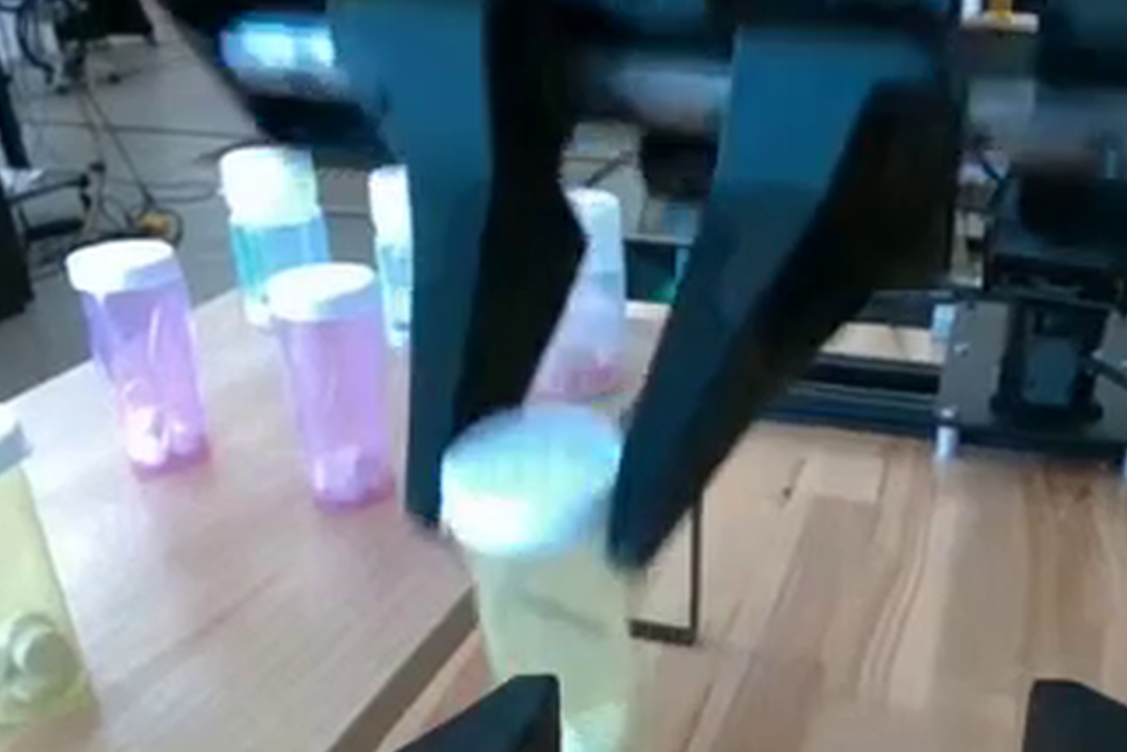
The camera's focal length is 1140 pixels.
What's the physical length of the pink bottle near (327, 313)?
about 6.3 cm
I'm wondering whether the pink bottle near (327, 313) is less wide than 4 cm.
yes
